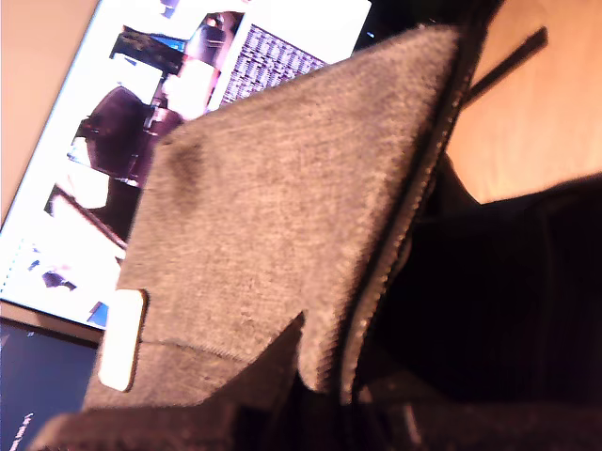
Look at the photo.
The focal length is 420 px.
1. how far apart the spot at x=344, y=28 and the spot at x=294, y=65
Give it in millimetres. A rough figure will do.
Best guess: 88 mm.
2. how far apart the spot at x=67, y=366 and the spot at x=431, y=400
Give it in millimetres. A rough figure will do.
Best guess: 537 mm.
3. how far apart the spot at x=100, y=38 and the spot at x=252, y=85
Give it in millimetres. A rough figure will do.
Best guess: 187 mm.
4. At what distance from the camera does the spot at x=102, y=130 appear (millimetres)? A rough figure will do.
The depth is 521 mm.
